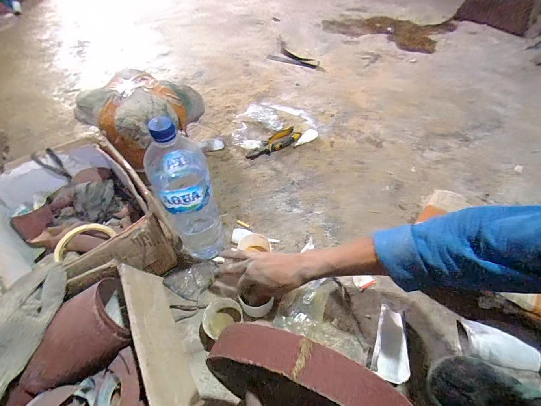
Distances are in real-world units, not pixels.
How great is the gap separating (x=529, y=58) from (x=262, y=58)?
3.829 ft

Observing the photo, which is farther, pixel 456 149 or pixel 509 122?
pixel 509 122

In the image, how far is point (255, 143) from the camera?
2.461 feet

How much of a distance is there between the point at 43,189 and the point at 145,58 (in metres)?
0.781

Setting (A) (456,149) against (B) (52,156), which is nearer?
(B) (52,156)

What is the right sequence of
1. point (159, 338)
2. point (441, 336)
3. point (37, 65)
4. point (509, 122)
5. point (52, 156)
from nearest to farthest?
1. point (159, 338)
2. point (441, 336)
3. point (52, 156)
4. point (509, 122)
5. point (37, 65)

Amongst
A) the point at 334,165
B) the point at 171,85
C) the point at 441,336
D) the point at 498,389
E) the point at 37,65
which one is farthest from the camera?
the point at 37,65

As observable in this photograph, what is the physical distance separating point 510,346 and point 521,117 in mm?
833

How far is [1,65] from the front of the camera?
1082 millimetres

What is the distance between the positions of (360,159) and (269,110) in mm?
323

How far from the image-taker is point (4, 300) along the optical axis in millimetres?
333

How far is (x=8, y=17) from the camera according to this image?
1.417 meters

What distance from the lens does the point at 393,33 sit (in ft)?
4.317

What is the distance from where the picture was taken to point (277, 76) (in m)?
1.021

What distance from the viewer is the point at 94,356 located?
340 mm

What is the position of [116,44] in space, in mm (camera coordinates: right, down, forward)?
(-673, -689, 1205)

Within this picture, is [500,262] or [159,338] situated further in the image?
[159,338]

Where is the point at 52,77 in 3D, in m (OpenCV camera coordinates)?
(-0.833, -0.481, 1.060)

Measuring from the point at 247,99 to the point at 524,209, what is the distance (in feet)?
2.624

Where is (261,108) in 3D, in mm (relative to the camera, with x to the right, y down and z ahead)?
(-28, -291, 856)

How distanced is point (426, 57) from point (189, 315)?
1305 millimetres

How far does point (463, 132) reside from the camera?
854mm

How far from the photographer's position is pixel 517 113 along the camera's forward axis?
94.0 centimetres
